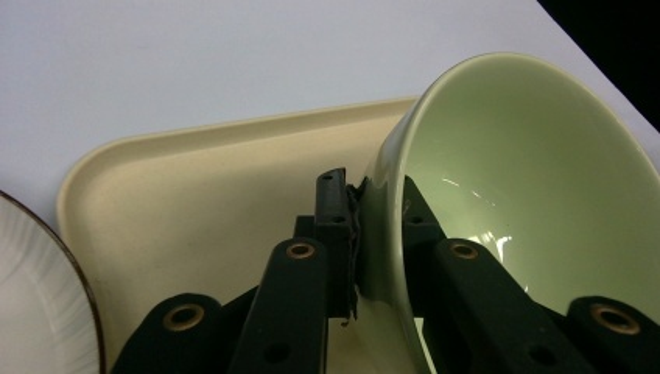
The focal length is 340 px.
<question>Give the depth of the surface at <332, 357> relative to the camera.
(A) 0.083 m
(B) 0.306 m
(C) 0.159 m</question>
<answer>(C) 0.159 m</answer>
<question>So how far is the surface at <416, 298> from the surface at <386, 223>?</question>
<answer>0.019 m</answer>
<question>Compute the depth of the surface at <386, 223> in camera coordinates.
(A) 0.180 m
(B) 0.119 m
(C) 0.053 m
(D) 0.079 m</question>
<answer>(D) 0.079 m</answer>
